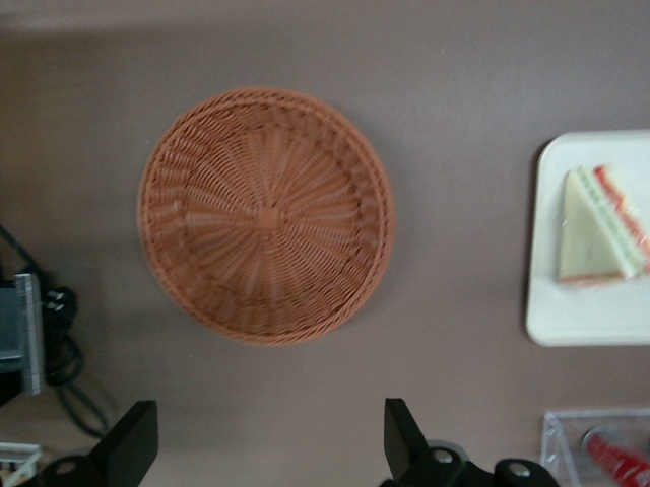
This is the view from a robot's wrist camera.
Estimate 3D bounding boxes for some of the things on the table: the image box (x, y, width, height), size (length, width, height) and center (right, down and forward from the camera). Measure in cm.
brown wicker basket: [139, 88, 255, 257], [28.4, 27.9, 6.0], [-6.5, -2.6, 47.2] cm

